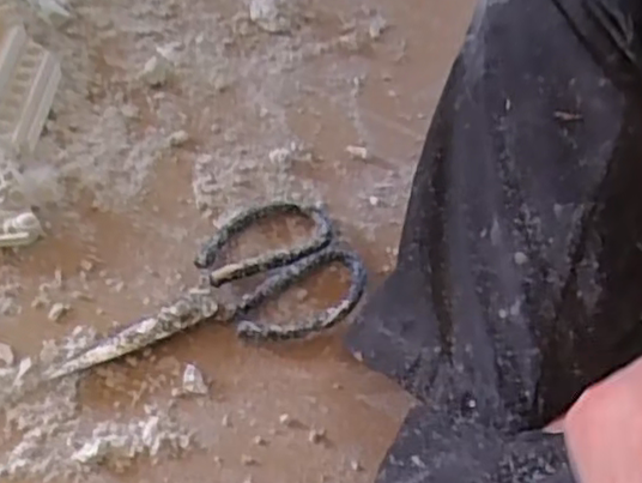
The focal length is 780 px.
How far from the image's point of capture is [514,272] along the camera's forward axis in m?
0.422

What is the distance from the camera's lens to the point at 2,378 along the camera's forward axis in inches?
18.35

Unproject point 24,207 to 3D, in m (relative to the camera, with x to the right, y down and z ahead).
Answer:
(-0.194, -0.022, 0.507)

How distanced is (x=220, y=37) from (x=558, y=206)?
0.331m

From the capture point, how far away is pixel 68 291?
502 millimetres

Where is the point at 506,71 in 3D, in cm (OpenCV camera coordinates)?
(10.8, -9.9, 45.7)

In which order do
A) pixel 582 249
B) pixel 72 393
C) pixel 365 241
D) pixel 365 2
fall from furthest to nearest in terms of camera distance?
pixel 365 2 → pixel 365 241 → pixel 72 393 → pixel 582 249

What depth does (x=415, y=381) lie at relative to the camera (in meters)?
0.434

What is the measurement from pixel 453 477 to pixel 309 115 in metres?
0.332

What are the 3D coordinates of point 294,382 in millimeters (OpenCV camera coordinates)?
(-17, 88, 492)

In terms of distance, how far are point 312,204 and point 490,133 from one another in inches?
6.13

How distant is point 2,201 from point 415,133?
1.013 ft

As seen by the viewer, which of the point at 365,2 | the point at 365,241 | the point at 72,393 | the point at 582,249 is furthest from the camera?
the point at 365,2

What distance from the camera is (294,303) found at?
0.521 meters

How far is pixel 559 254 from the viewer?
41.8 cm

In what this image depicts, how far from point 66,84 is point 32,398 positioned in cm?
24.3

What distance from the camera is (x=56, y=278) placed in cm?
50.5

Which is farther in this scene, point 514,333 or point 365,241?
point 365,241

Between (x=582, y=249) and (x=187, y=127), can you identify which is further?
(x=187, y=127)

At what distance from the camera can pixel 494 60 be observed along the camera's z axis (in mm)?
468

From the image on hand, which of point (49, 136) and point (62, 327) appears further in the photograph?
point (49, 136)

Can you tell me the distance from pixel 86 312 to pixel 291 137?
201mm

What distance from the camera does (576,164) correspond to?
0.424 metres
